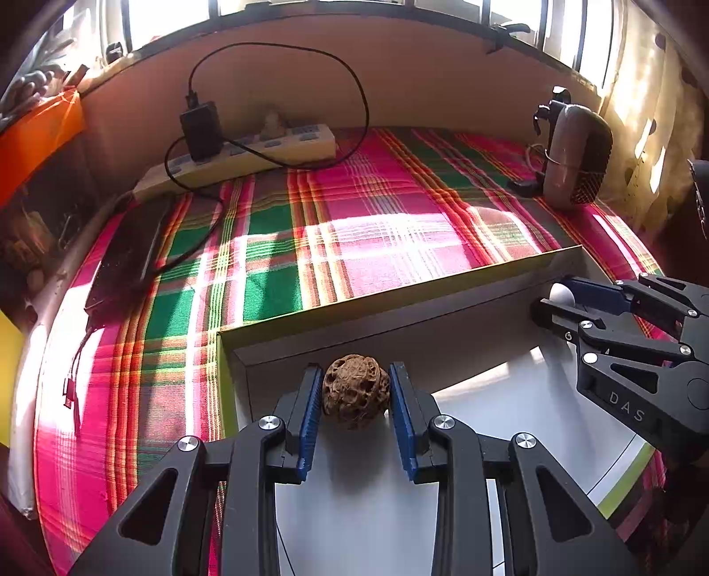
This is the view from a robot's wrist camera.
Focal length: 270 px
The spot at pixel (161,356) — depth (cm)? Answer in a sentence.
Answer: The distance from the camera to the spot at pixel (161,356) is 13.5 centimetres.
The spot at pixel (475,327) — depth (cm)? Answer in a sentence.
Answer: The distance from the camera to the spot at pixel (475,327) is 14.7 centimetres.
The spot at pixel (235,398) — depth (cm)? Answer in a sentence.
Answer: The distance from the camera to the spot at pixel (235,398) is 10.4 centimetres.
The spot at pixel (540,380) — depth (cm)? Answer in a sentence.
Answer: The distance from the camera to the spot at pixel (540,380) is 12.6 centimetres.
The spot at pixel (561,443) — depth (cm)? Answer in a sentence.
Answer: The distance from the camera to the spot at pixel (561,443) is 10.3 centimetres.
